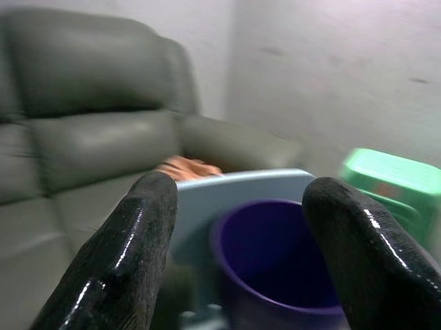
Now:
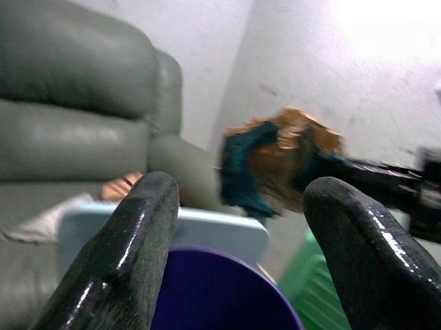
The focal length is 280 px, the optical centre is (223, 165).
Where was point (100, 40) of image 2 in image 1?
[114, 43]
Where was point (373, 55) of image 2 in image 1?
out of view
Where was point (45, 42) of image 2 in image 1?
[69, 57]
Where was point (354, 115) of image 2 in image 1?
[361, 58]
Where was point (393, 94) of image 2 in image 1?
[396, 29]
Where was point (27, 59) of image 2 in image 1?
[59, 77]
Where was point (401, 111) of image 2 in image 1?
[406, 44]
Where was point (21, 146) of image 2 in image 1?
[75, 155]
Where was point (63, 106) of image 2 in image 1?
[98, 112]
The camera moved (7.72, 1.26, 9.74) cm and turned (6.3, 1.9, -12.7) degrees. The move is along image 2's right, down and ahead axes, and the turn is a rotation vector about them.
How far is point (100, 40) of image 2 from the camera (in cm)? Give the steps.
Match in image 1: (114, 43)
Lens distortion: small
Corrected for the turn = (114, 43) rotated by (-6.3, -1.9, 12.7) degrees = (134, 56)
Shift in x = 134 - 100 = 34 px
Pixels from centre = 134 - 223 = -89 px
Depth = (focal length × move right - pixels from centre × move ahead) / shift = (280 × 7.72 - (-89) × 9.74) / 34 = (2161.6 - (-866.86)) / 34 = 3028.46 / 34 = 89.1 cm
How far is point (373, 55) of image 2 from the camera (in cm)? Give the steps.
Match in image 1: out of view, so can't triangulate
Depth by eye ≈ 97.1 cm
